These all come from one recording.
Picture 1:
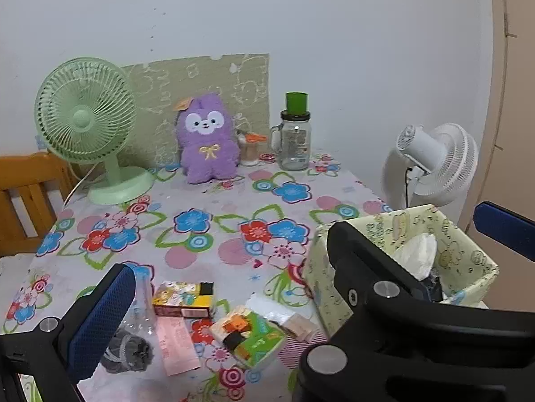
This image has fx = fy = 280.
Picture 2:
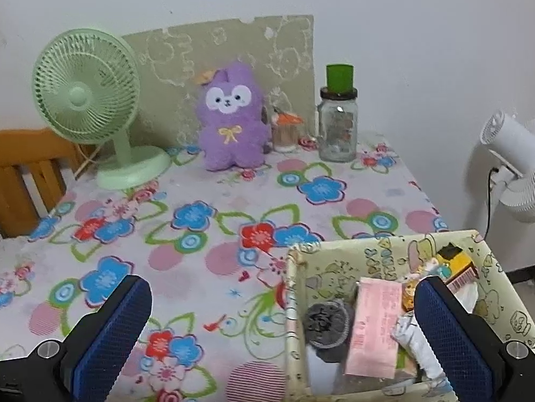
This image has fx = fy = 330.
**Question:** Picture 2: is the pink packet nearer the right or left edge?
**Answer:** Right.

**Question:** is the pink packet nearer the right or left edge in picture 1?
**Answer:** Left.

